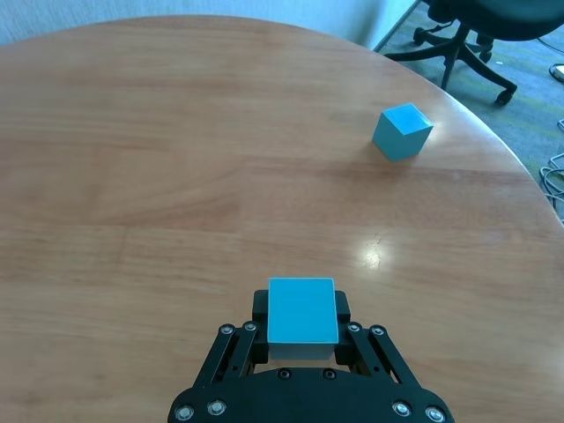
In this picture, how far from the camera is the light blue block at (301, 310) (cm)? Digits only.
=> 14.3
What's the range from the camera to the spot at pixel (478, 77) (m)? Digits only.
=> 1.777
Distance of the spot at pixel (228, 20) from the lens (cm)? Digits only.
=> 41.1
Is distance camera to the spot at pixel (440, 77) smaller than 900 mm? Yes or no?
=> no
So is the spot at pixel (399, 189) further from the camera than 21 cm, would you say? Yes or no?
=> yes
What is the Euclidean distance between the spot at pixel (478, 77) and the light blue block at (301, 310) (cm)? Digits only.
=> 207.6
